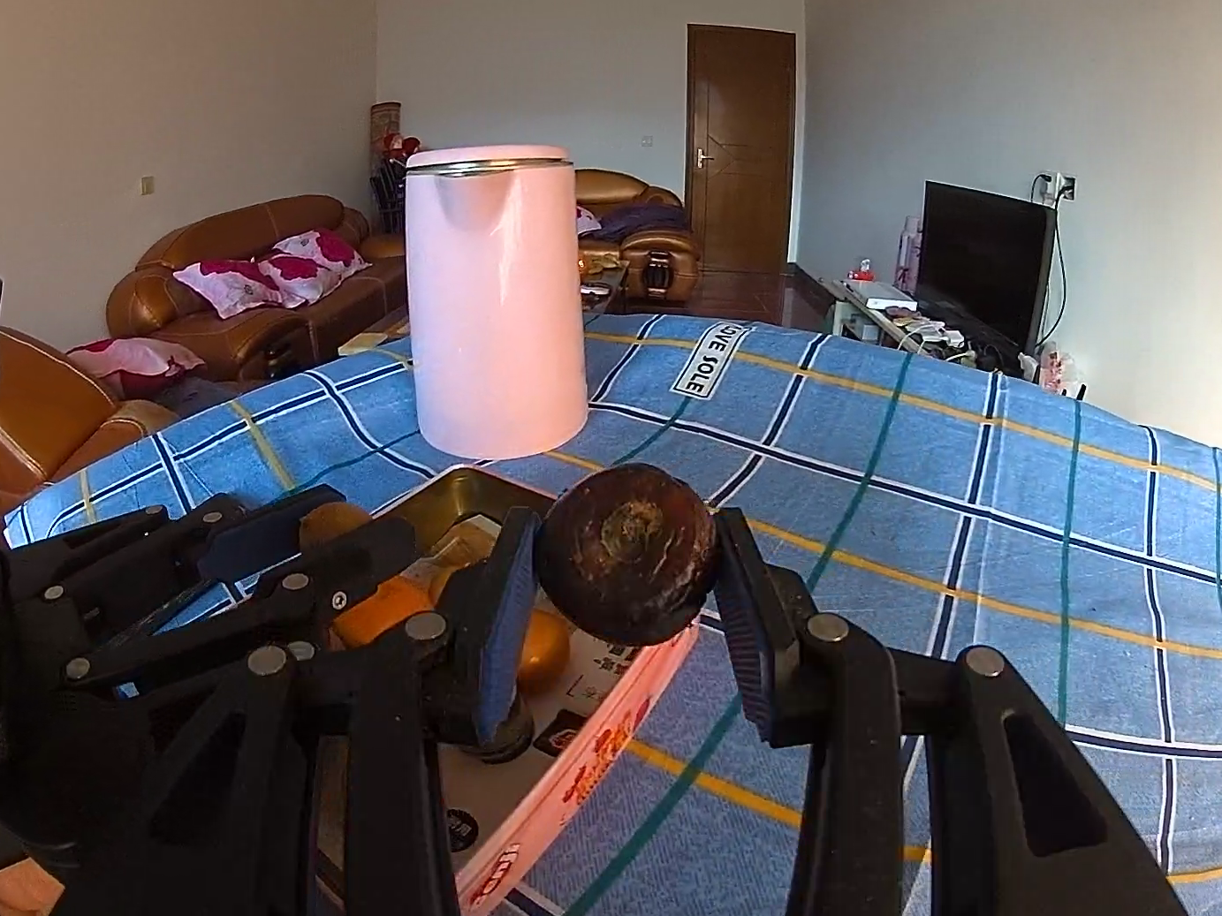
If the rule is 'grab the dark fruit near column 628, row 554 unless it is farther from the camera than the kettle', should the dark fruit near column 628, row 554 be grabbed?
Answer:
yes
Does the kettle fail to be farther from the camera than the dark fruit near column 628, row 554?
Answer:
no
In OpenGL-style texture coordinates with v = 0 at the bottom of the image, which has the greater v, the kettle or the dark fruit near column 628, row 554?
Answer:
the kettle
